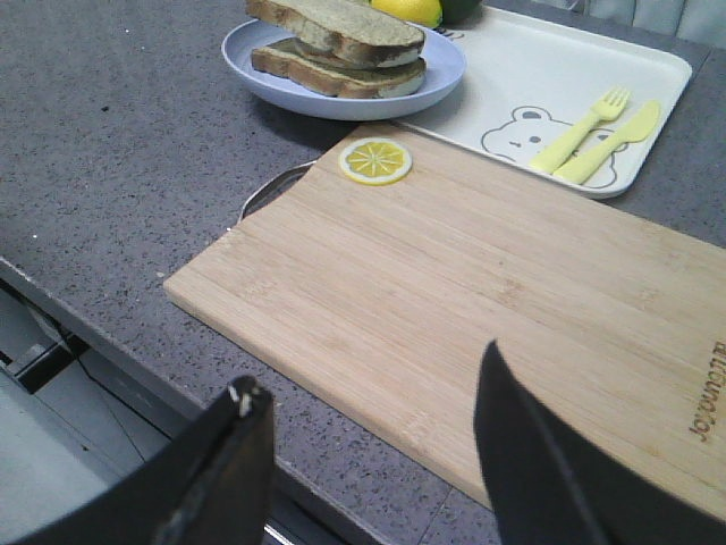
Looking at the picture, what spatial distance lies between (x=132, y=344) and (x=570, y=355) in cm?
26.1

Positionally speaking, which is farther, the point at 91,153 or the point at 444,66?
the point at 444,66

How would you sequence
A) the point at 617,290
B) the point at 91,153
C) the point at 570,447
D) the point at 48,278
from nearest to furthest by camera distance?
the point at 570,447 < the point at 617,290 < the point at 48,278 < the point at 91,153

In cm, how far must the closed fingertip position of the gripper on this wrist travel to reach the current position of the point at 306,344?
21.4

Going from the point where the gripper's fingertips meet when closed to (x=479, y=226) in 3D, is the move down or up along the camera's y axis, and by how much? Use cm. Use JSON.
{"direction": "up", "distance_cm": 5.5}

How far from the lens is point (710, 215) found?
1.410 ft

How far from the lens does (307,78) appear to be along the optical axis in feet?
1.644

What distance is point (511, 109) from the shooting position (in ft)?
1.729

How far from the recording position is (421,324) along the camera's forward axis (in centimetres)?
33.6

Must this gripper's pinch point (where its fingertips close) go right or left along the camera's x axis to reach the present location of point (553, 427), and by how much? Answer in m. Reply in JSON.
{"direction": "right", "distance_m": 0.027}

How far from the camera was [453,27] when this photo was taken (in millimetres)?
647

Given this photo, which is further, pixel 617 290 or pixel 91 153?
pixel 91 153

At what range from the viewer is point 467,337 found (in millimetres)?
329

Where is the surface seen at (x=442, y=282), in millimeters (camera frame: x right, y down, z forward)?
(54, 15, 360)

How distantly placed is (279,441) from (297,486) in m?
0.025

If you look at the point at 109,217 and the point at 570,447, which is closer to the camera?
the point at 570,447

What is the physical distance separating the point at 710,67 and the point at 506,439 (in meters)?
0.649

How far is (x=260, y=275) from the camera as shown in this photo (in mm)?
363

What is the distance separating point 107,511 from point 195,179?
0.414 metres

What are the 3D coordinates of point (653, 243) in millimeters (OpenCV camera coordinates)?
(201, -11, 384)

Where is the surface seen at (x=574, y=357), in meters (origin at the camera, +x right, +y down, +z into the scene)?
(0.122, 0.056, 0.320)

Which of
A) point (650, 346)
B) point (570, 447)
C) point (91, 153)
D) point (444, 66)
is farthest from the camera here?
point (444, 66)

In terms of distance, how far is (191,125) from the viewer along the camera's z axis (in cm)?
51.2

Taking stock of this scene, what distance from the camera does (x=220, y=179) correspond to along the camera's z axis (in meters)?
0.458

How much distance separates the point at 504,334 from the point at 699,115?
35.4cm

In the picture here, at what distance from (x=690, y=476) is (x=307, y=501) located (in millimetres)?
189

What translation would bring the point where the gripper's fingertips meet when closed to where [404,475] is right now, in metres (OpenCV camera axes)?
(0.020, 0.079, 0.174)
